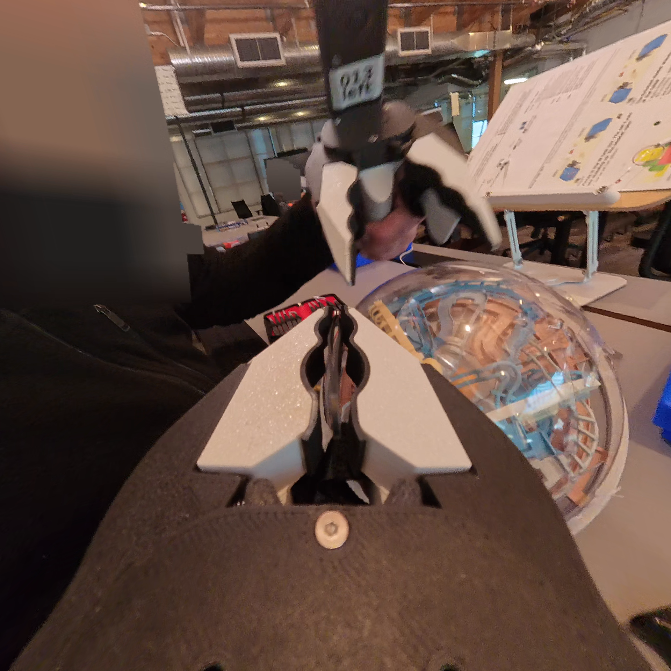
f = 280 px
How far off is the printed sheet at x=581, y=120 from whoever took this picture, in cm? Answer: 48.4 centimetres
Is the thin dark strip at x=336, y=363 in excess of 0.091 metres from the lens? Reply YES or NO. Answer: YES
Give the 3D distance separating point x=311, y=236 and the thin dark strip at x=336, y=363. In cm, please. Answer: 25.2 centimetres
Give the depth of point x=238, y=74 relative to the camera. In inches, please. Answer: 161.1 inches
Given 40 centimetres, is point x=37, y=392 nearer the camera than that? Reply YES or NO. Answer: YES
